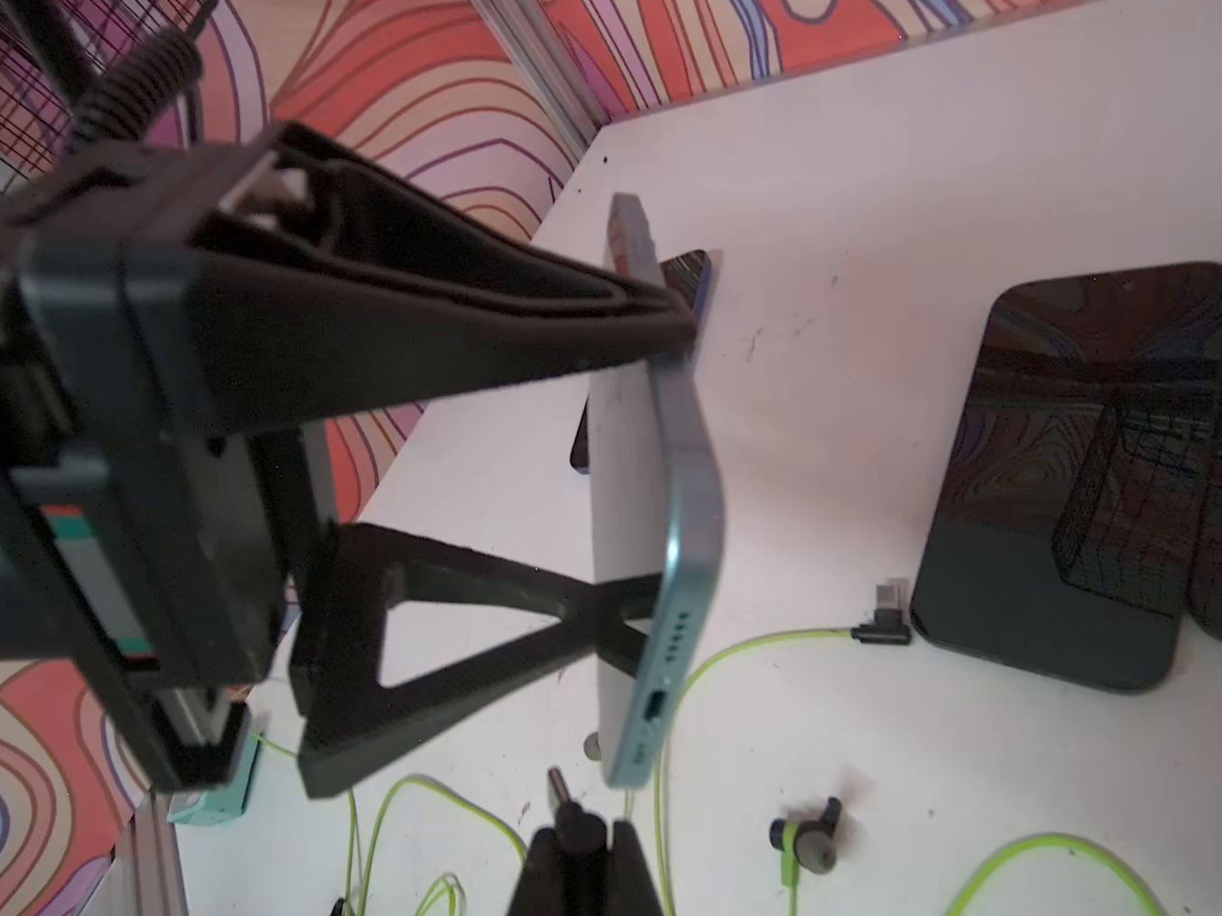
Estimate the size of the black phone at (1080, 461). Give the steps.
Real size ≈ 15.4 cm
Opposite edges: (1032, 669), (1125, 271)
Size in pixels = √((1125 − 1032)² + (669 − 271)²) = 409 px
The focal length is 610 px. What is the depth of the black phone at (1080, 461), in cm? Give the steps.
Depth = focal length × real size ÷ size in pixels = 610 × 15.4 ÷ 409 = 23.0 cm
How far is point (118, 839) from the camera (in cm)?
54.6
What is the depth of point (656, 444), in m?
0.094
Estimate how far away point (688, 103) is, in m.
0.556
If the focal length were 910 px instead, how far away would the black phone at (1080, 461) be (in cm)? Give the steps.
Depth = focal length × real size ÷ size in pixels = 910 × 15.4 ÷ 409 = 34.3 cm
